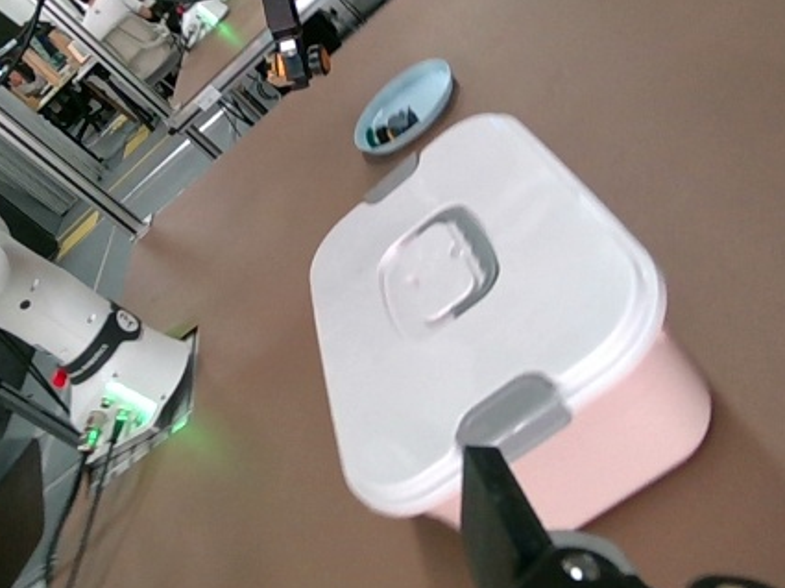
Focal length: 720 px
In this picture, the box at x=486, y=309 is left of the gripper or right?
Right

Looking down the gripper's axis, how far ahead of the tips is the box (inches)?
11.9 in

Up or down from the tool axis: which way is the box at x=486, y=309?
Down

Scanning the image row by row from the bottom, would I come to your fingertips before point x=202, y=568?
No

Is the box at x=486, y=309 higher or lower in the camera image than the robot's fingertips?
Higher

